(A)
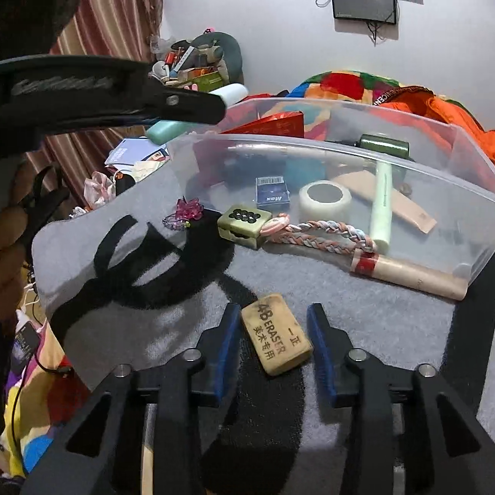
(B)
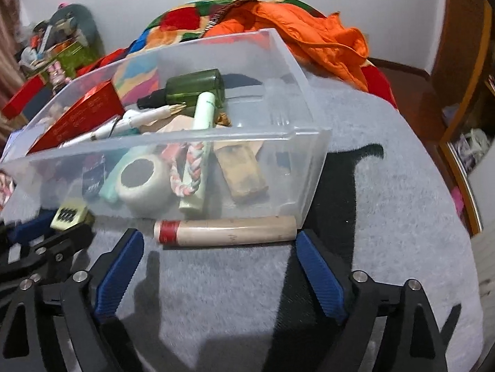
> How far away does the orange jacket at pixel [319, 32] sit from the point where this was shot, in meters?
Roughly 0.34 meters.
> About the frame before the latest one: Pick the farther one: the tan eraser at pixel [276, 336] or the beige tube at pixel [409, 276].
The beige tube.
